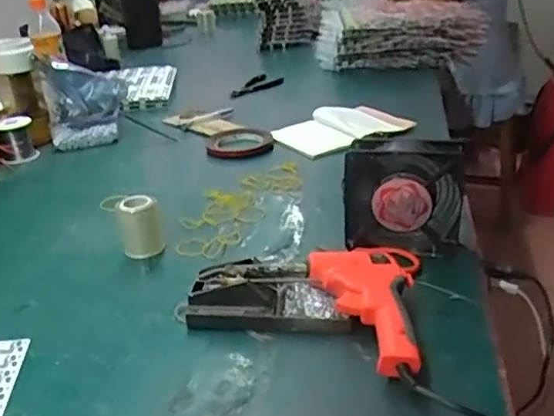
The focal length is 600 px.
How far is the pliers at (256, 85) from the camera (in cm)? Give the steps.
Edge pixels: (230, 93), (284, 78)
Physical size across the view ≈ 12.3 cm
Apparent size = √((284 − 230)² + (93 − 78)²) = 56 px
Depth = focal length × physical size / apparent size = 600 × 12.3 / 56 = 131.8 cm
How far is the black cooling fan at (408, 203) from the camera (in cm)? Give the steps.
Edge pixels: (343, 199), (467, 199)
Physical size across the view ≈ 13.3 cm
Apparent size = 467 − 343 = 124 px
Depth = focal length × physical size / apparent size = 600 × 13.3 / 124 = 64.4 cm
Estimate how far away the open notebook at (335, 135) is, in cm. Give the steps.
Edge pixels: (271, 133), (415, 122)
Physical size across the view ≈ 24.6 cm
Apparent size = √((415 − 271)² + (133 − 122)²) = 144 px
Depth = focal length × physical size / apparent size = 600 × 24.6 / 144 = 102.5 cm
